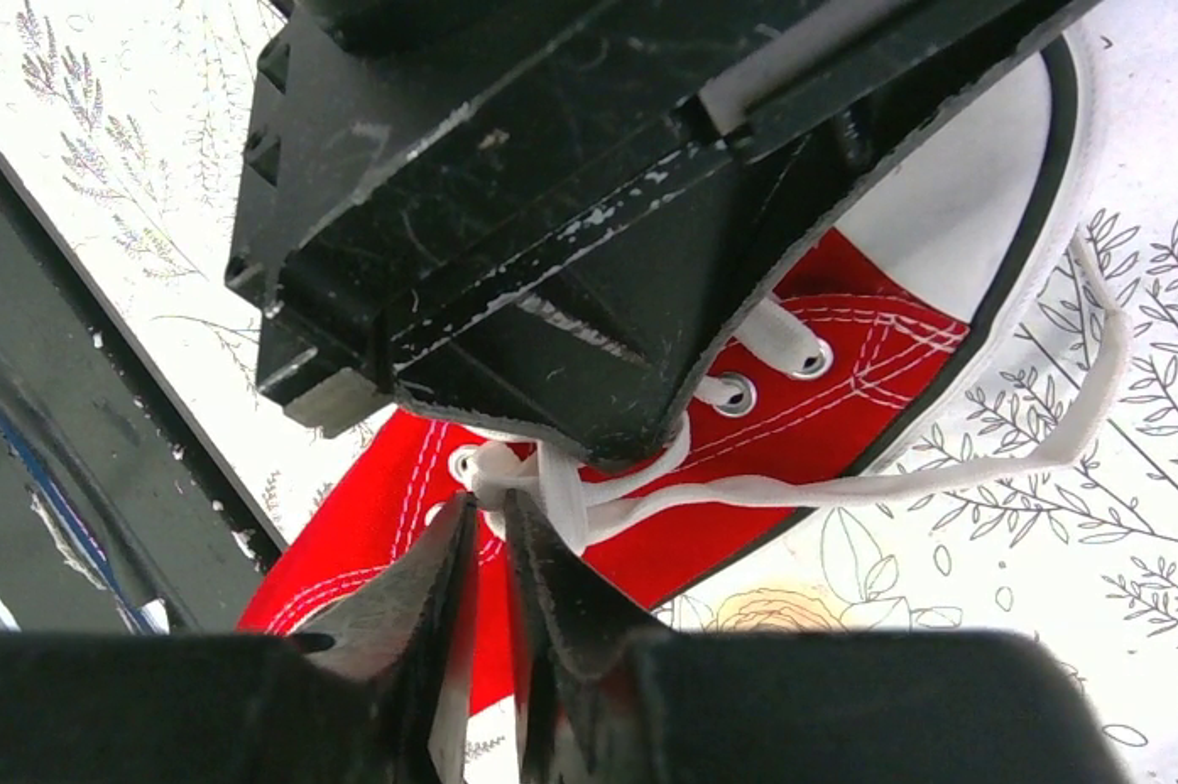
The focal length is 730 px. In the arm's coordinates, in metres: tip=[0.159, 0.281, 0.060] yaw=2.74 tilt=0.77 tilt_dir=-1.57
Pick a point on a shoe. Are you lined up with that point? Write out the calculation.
Shoe: at (878, 330)
Where the gripper would land if lowered vertically: (489, 503)
Error right in the picture: about 0.070 m
Error up in the picture: about 0.035 m
Picture right, in the arm's axes = (cos(yaw), sin(yaw)) = (cos(2.74), sin(2.74)) = (-0.920, 0.391)
Picture up, in the arm's axes = (-sin(yaw), cos(yaw)) = (-0.391, -0.920)
Move = error right * picture right + error up * picture up = 0.070 * (-0.920, 0.391) + 0.035 * (-0.391, -0.920) = (-0.078, -0.005) m
Target = tip + move = (0.159, 0.281) + (-0.078, -0.005) = (0.081, 0.276) m
Distance to move = sqrt((-0.078)^2 + (-0.005)^2) = 0.078 m
Lined up (within 0.02 m)? 0.078 >= 0.02, so no
